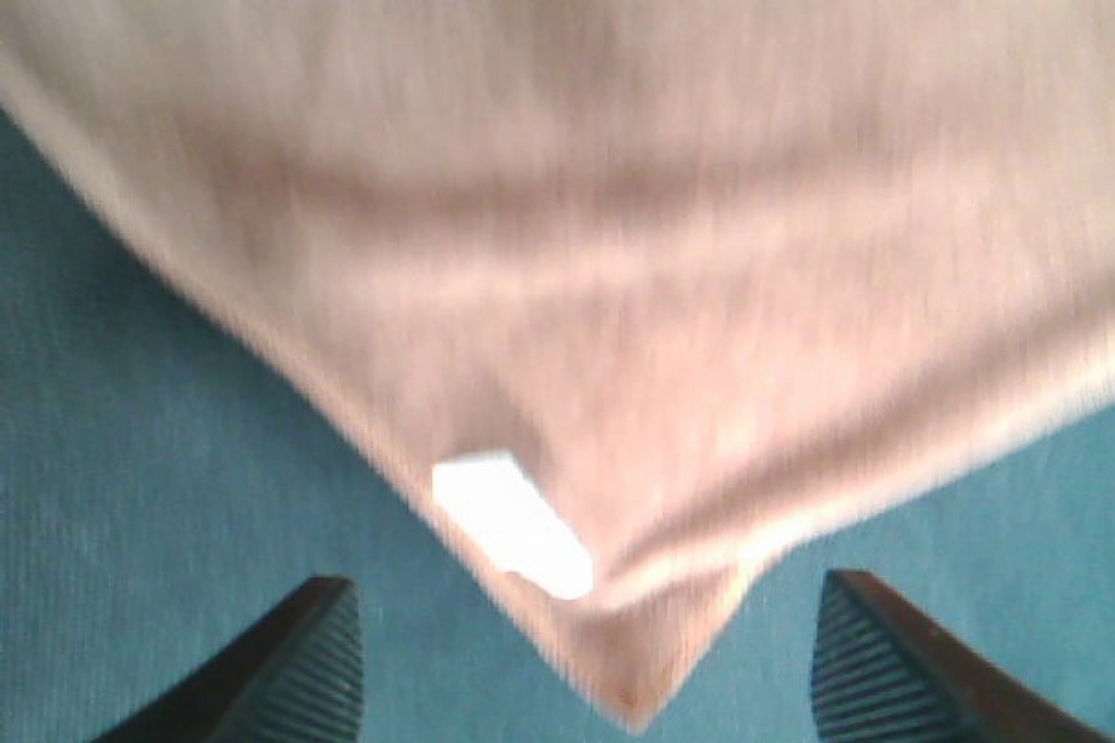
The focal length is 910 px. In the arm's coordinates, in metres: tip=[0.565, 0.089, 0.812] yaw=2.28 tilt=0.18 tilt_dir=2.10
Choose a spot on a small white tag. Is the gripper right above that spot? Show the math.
Small white tag: at (484, 491)
Spot straight below the gripper: (513, 402)
Offset right in the image: about -0.006 m
Offset up in the image: about -0.021 m
Image right, in the arm's axes = (cos(yaw), sin(yaw)) = (cos(2.28), sin(2.28)) = (-0.651, 0.759)
Image up, in the arm's axes = (-sin(yaw), cos(yaw)) = (-0.759, -0.651)
Move = offset right * image right + offset up * image up = -0.006 * (-0.651, 0.759) + (-0.021) * (-0.759, -0.651) = (0.020, 0.009) m
Target = tip + move = (0.565, 0.089) + (0.020, 0.009) = (0.585, 0.098) m
Length of the move = sqrt(0.020^2 + 0.009^2) = 0.022 m
Lined up (within 0.02 m)? 0.022 >= 0.02, so no
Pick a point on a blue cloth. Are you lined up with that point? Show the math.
Blue cloth: at (177, 488)
Spot straight below the gripper: (513, 402)
Offset right in the image: about -0.070 m
Offset up in the image: about -0.015 m
Image right, in the arm's axes = (cos(yaw), sin(yaw)) = (cos(2.28), sin(2.28)) = (-0.651, 0.759)
Image up, in the arm's axes = (-sin(yaw), cos(yaw)) = (-0.759, -0.651)
Move = offset right * image right + offset up * image up = -0.070 * (-0.651, 0.759) + (-0.015) * (-0.759, -0.651) = (0.057, -0.043) m
Target = tip + move = (0.565, 0.089) + (0.057, -0.043) = (0.622, 0.046) m
Length of the move = sqrt(0.057^2 + (-0.043)^2) = 0.071 m
Lined up (within 0.02 m)? 0.071 >= 0.02, so no
